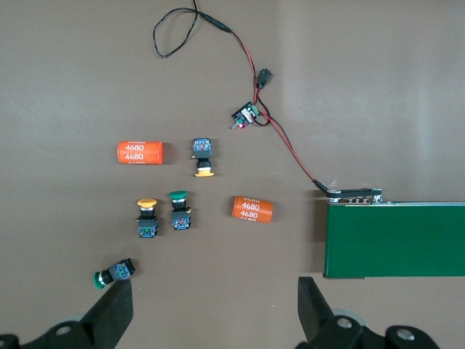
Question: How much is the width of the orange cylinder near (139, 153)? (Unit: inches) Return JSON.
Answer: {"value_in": 1.8}

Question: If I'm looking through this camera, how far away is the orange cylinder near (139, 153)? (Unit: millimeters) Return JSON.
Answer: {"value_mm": 551}

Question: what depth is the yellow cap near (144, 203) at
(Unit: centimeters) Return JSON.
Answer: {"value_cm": 57.9}

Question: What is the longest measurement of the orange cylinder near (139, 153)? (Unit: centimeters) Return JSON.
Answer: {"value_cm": 8.8}

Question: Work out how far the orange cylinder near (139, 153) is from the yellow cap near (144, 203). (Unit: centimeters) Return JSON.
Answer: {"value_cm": 10.4}

